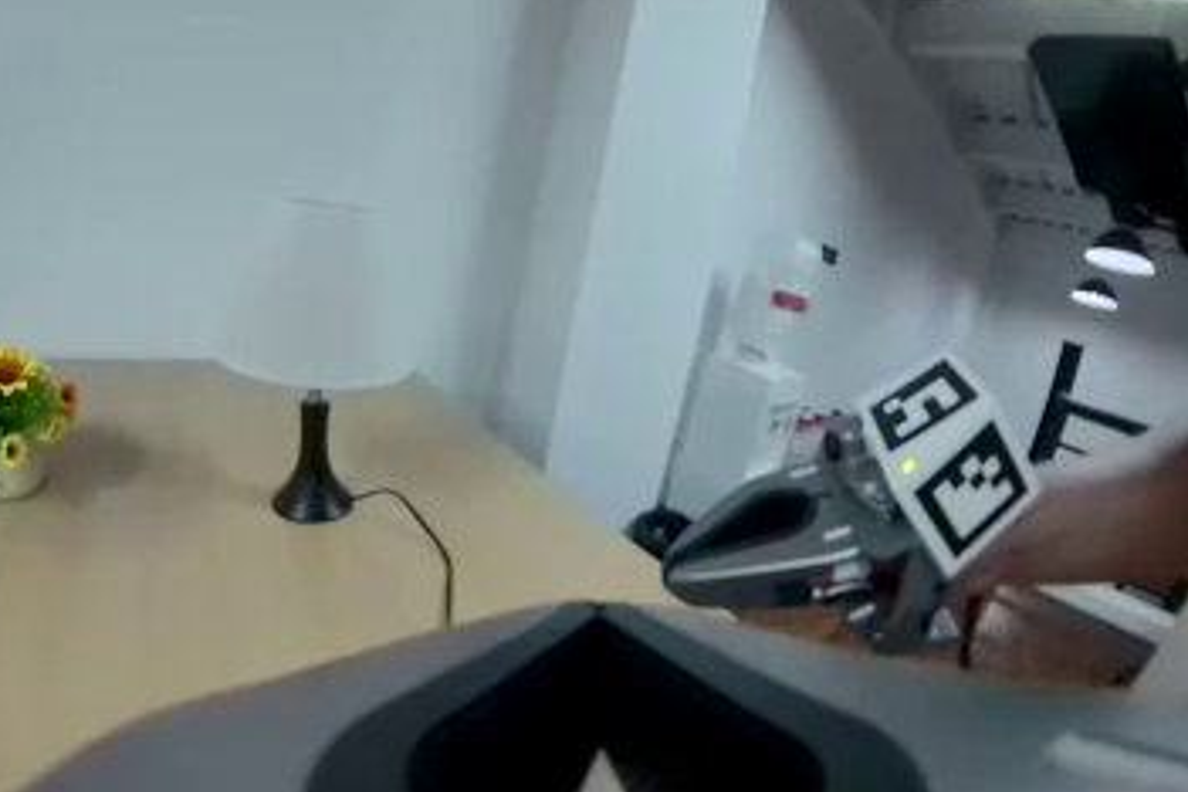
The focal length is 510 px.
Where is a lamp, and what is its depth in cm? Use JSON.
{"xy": [316, 316], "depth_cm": 44.3}
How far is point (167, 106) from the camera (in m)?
0.767
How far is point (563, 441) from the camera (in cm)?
131.5
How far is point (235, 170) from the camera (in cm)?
88.4
